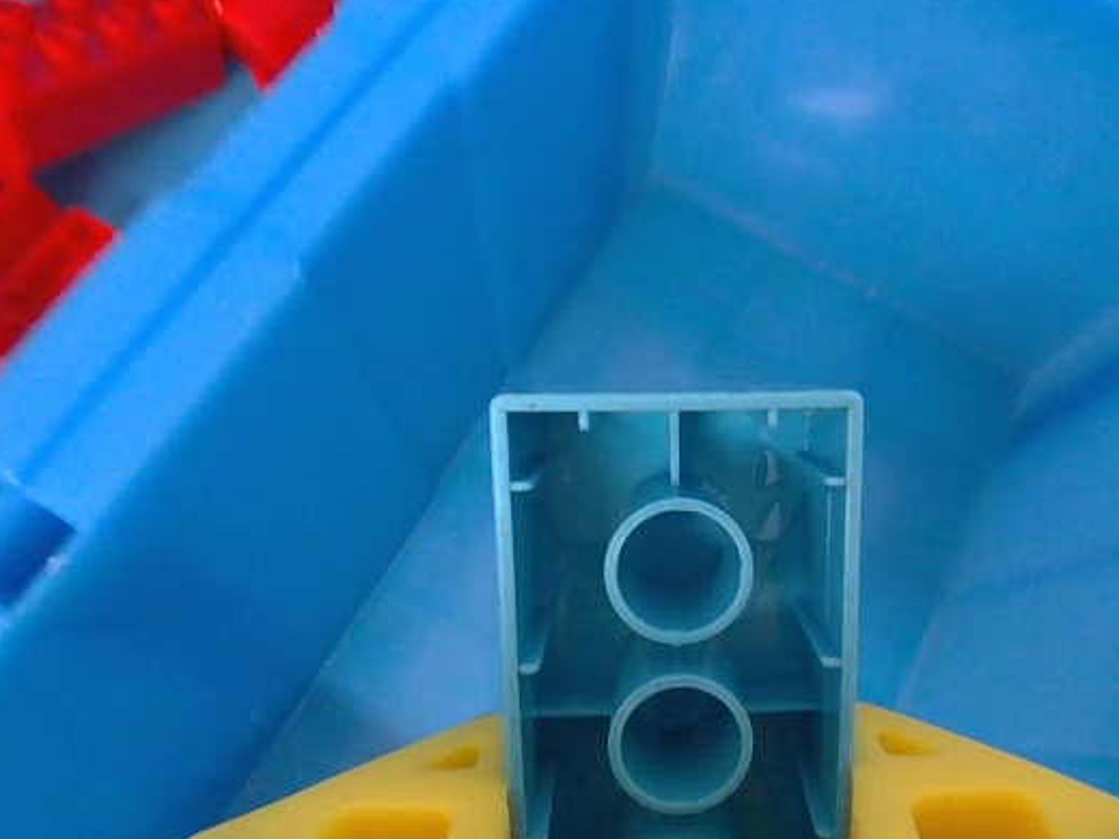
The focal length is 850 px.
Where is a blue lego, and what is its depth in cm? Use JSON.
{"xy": [680, 529], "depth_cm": 8.2}
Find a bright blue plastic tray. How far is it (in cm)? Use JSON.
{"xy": [954, 169], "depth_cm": 19.1}
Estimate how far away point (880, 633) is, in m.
0.213
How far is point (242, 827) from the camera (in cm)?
6.7
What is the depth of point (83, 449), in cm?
9.9
